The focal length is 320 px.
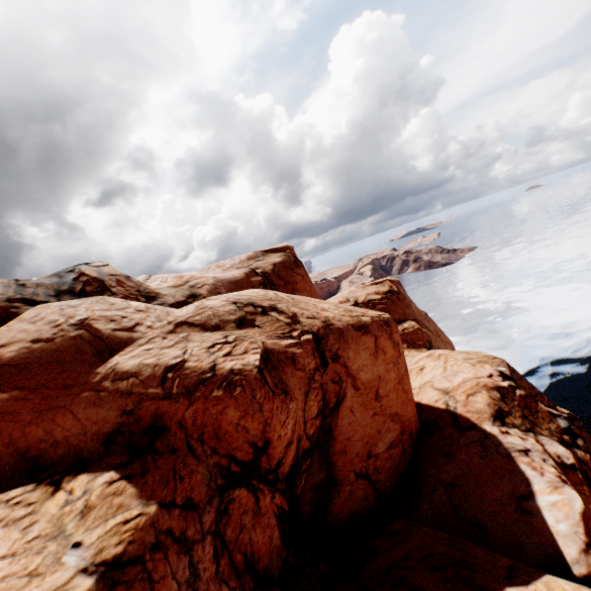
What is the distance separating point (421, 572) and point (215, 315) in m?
12.4

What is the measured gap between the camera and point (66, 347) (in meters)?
12.3

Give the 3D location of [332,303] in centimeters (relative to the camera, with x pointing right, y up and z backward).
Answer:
(243, -54, -2132)

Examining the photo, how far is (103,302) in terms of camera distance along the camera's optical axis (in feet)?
49.0

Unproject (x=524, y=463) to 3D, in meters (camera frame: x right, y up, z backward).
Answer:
(10.95, -8.03, -15.76)

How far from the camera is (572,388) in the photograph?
4016cm

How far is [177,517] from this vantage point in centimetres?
936

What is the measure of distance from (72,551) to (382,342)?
52.5 ft

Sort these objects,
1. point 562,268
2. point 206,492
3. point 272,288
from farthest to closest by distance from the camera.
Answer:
point 562,268 → point 272,288 → point 206,492

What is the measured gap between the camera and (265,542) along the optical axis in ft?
35.1

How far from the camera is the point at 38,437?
1016 cm

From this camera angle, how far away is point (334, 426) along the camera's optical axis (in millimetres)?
15786

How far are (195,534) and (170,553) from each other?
2.92ft

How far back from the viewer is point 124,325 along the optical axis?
14135 mm

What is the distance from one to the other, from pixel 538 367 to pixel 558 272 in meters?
46.0

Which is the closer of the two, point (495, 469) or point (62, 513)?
point (62, 513)

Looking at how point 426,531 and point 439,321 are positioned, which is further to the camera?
point 439,321

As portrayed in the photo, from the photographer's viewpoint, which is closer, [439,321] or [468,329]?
[468,329]

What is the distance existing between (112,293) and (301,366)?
420 inches

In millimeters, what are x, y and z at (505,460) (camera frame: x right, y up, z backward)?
(10396, -8169, -16315)

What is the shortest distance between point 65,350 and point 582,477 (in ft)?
78.3

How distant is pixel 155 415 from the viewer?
1112 cm

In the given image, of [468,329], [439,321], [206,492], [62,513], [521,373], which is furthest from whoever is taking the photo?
[439,321]
